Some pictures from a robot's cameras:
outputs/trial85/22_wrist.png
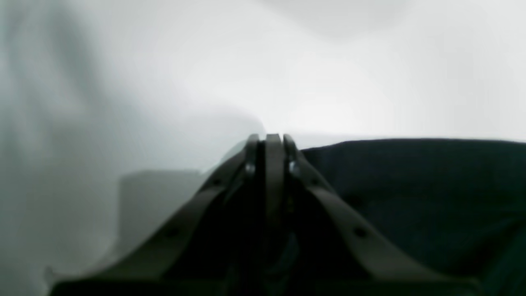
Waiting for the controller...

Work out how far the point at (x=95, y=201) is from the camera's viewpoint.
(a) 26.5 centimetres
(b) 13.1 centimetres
(b)
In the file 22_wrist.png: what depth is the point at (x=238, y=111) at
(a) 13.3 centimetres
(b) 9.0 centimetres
(a)
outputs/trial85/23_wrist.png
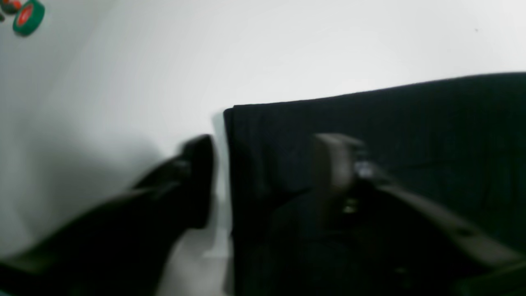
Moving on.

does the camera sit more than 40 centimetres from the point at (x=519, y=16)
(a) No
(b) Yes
(a)
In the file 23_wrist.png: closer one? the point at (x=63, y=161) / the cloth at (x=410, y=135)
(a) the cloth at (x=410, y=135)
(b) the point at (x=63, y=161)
(a)
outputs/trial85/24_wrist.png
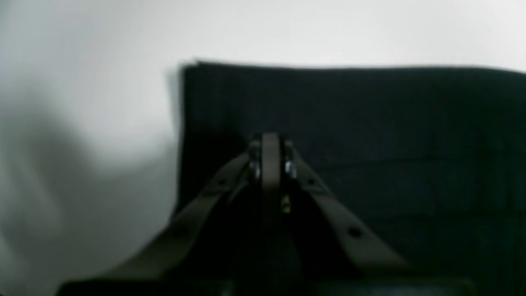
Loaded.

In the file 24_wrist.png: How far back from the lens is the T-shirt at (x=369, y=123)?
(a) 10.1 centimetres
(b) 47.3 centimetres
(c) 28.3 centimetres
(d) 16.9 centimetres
(d)
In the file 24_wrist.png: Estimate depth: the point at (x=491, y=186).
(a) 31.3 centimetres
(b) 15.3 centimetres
(b)
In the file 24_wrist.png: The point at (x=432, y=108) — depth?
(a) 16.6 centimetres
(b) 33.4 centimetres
(a)
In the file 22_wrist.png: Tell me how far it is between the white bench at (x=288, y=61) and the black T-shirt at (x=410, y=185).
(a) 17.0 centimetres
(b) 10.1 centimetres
(b)
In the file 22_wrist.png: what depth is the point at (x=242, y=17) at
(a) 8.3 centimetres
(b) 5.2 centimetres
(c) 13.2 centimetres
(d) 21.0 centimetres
(c)
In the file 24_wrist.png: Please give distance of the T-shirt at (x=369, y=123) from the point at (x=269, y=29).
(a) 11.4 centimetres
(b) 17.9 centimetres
(a)
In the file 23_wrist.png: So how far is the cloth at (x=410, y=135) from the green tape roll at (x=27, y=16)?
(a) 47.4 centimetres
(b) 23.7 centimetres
(a)
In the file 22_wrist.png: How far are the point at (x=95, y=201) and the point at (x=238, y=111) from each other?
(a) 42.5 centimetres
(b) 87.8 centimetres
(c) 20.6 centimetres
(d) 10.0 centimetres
(d)
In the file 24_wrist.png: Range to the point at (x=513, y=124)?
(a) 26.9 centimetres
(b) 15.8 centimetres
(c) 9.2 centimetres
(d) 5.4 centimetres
(b)
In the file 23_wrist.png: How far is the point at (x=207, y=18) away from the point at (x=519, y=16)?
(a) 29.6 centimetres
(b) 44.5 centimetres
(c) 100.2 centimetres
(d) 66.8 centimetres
(a)
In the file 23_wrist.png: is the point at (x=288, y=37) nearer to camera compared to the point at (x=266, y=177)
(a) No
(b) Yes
(a)
